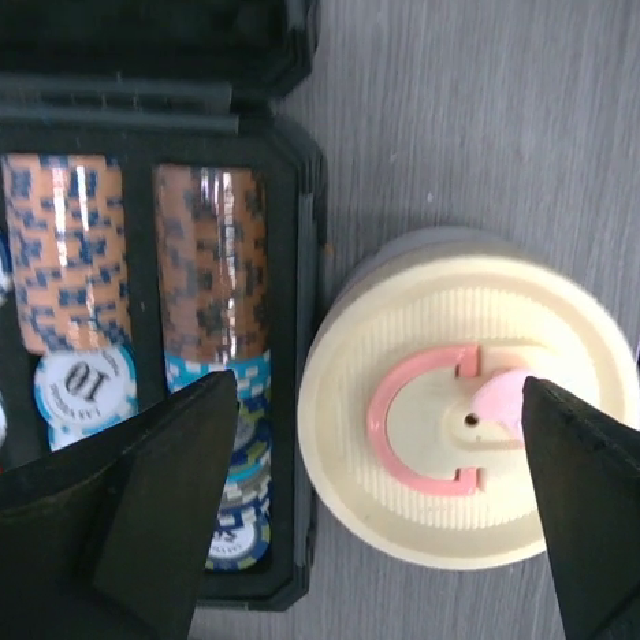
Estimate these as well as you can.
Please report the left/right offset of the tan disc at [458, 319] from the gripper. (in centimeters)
Looks like 2.6 centimeters to the right.
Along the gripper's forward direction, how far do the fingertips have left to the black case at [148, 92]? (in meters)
That'd be 0.102 meters.
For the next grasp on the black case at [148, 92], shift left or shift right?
Left, that's it.
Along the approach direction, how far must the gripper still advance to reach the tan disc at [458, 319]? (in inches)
The tan disc at [458, 319]: 1.6 inches.
